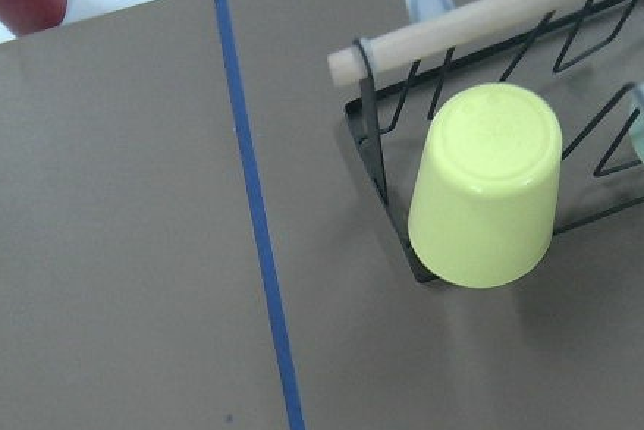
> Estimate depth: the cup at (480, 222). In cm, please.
Maybe 31.7 centimetres.
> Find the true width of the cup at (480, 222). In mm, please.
Something like 66 millimetres.
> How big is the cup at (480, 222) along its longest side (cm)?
Maybe 10.4 centimetres.
